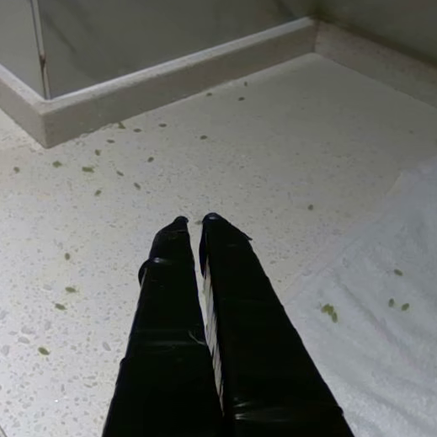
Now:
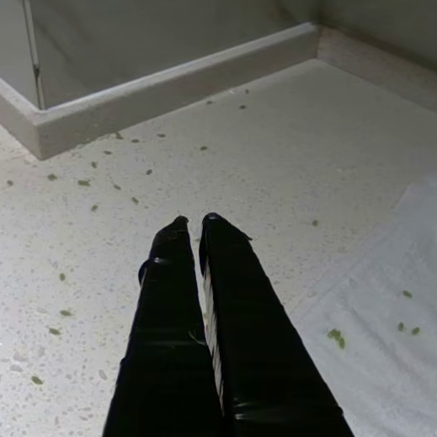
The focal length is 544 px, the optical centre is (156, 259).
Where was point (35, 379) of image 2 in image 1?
[42, 350]
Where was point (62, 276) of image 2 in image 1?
[67, 256]
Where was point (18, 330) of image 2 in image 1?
[25, 305]
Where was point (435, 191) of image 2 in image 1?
[427, 177]
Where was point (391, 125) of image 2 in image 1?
[386, 116]
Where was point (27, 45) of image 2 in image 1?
[33, 36]
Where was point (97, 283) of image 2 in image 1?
[100, 262]
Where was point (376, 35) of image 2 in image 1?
[372, 30]
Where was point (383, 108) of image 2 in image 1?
[378, 99]
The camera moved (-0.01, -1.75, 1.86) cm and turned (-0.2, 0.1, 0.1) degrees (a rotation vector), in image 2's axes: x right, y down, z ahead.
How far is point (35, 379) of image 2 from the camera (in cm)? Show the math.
In image 1: (42, 350)
Lens distortion: small
Without the rotation = (42, 350) rotated by (0.2, -0.1, -0.1) degrees = (41, 348)
Shift in y = 348 − 379 = -31 px
Pixels from centre = 348 − 259 = 89 px
Depth = (focal length × move down − pixels from centre × move ahead) / shift = (544 × (-1.75) − 89 × 1.86) / (-31) = (-952 − 165.54) / (-31) = -1117.54 / (-31) = 36.0 cm
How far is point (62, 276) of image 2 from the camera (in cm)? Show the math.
In image 1: (67, 256)
Lens distortion: small
Without the rotation = (67, 256) rotated by (0.2, -0.1, -0.1) degrees = (66, 254)
Shift in y = 254 − 276 = -22 px
Pixels from centre = 254 − 259 = -5 px
Depth = (focal length × move down − pixels from centre × move ahead) / shift = (544 × (-1.75) − (-5) × 1.86) / (-22) = (-952 − (-9.3)) / (-22) = -942.7 / (-22) = 42.9 cm
